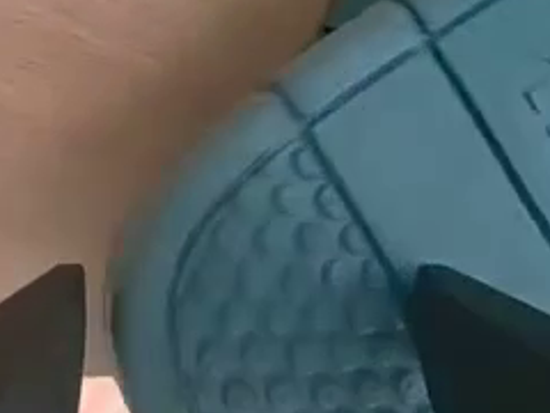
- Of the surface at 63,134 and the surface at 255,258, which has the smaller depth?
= surface at 255,258
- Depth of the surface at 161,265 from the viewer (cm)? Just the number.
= 10.4
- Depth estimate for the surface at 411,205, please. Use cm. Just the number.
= 11.2
